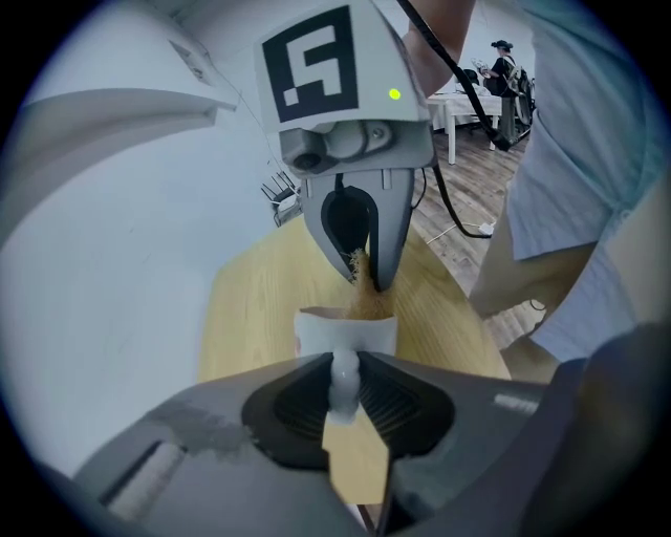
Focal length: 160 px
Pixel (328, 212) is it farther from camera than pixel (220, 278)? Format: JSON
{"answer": false}
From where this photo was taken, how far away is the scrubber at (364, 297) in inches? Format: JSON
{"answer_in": 5}
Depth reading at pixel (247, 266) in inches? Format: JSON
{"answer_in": 17}
